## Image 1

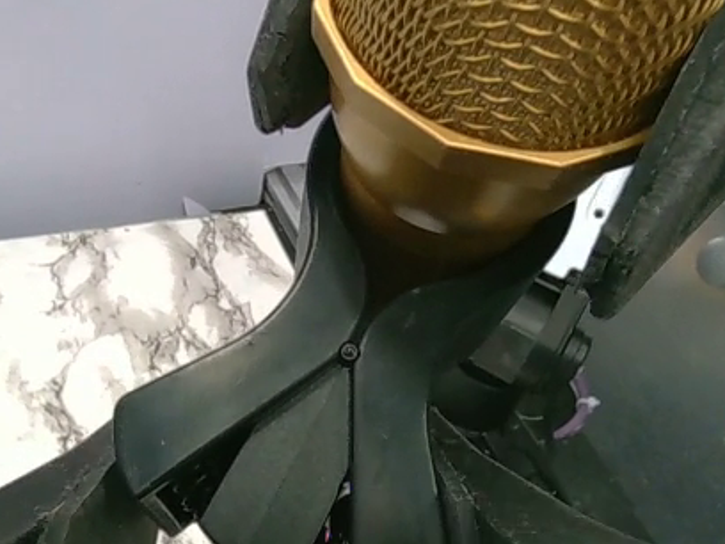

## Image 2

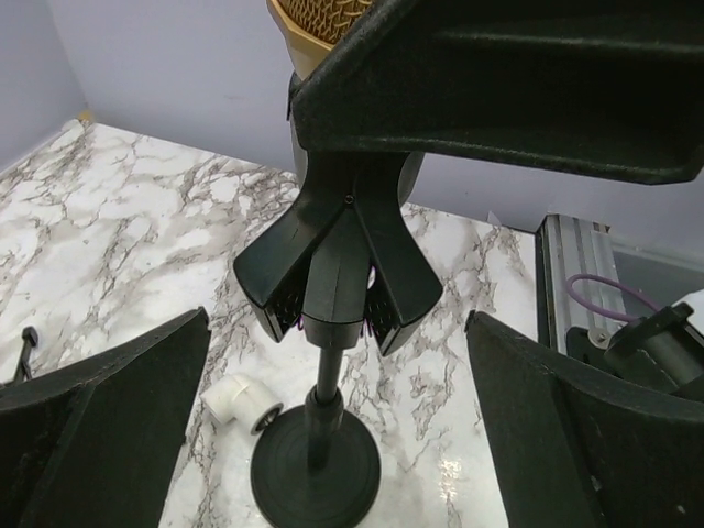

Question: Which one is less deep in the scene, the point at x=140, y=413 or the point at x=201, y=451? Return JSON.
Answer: {"value": "point at x=140, y=413"}

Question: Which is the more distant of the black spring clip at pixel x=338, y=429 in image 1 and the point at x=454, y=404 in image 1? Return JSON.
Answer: {"value": "point at x=454, y=404 in image 1"}

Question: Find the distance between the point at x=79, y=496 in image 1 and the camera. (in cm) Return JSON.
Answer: {"value_cm": 8.8}

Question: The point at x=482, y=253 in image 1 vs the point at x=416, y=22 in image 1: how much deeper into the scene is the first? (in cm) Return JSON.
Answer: {"value_cm": 3.0}

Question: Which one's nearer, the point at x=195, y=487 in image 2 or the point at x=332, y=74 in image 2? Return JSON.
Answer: {"value": "point at x=332, y=74 in image 2"}

